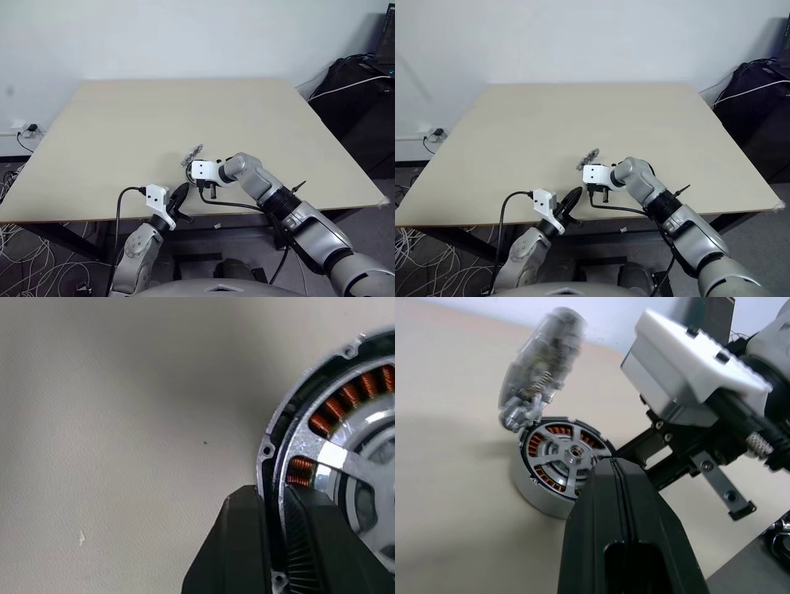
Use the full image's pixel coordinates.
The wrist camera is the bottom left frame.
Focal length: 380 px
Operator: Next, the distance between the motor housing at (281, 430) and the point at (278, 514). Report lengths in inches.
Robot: 0.8 in
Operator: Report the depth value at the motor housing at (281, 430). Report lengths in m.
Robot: 0.094 m
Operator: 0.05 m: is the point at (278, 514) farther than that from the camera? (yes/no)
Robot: yes
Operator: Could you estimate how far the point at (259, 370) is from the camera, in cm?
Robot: 12.4 cm
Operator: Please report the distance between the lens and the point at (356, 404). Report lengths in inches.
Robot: 3.5 in
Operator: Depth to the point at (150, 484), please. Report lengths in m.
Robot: 0.123 m
